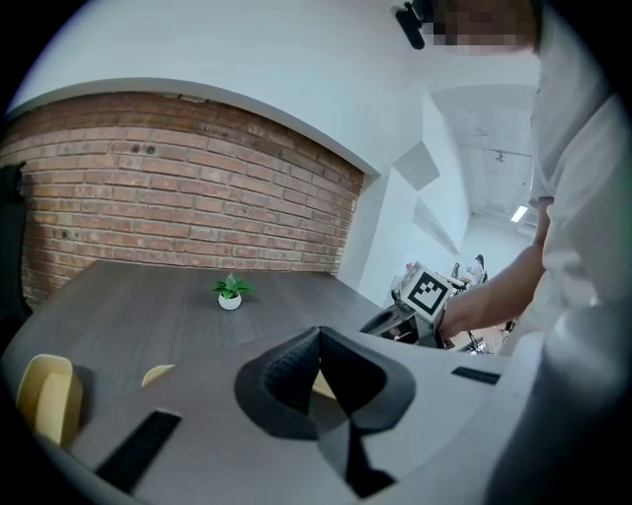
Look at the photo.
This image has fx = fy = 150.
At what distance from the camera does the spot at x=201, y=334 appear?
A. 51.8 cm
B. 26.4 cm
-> B. 26.4 cm
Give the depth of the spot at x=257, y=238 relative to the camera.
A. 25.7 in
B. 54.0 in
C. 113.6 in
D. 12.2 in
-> A. 25.7 in
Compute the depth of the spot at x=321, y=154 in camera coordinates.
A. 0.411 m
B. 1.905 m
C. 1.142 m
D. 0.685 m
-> D. 0.685 m
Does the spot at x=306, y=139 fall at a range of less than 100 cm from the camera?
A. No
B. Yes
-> B. Yes
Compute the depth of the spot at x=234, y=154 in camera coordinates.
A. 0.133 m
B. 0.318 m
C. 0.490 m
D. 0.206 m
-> C. 0.490 m
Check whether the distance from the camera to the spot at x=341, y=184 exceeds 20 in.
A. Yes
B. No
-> A. Yes
